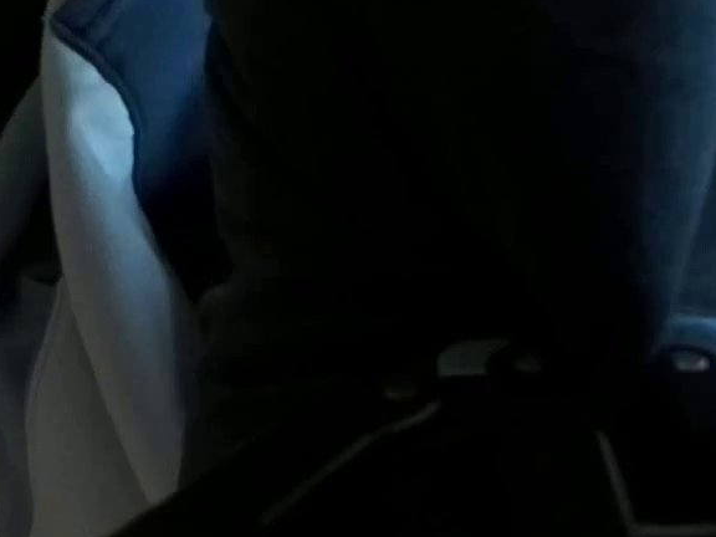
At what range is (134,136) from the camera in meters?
0.380

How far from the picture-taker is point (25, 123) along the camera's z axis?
44.6 centimetres

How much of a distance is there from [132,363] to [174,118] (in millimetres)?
109

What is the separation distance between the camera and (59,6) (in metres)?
0.359

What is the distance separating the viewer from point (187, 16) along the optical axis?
0.384 metres

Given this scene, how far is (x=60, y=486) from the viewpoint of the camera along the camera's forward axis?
1.324 ft

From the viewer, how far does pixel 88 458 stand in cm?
38.8

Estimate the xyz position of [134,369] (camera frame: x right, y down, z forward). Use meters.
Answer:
(-0.083, 0.038, 0.349)

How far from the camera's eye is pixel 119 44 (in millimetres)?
366

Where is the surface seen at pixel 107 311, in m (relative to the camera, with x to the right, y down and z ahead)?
(-0.095, 0.016, 0.354)

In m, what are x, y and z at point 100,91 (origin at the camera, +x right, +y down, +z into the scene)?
(-0.102, -0.070, 0.361)

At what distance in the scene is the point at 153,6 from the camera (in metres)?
0.374

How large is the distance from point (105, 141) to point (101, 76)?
2.6 centimetres

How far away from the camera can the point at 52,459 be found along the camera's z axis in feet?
1.319
